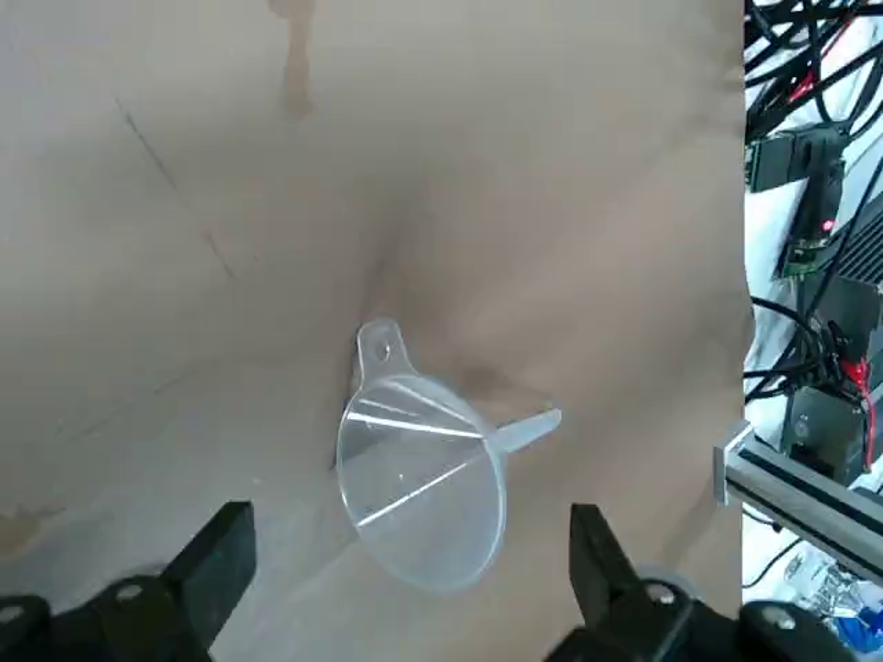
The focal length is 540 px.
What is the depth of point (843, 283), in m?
0.41
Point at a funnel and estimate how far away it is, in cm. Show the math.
Location: (421, 476)
Opposite edges: (341, 422), (505, 504)
Apparent span = √((505 − 341)² + (504 − 422)²) = 183 px
Physical span ≈ 7.9 cm
Distance = focal length × physical span ÷ apparent span = 540 × 7.9 ÷ 183 = 23.3 cm
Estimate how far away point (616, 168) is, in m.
0.27
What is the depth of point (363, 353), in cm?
22.9
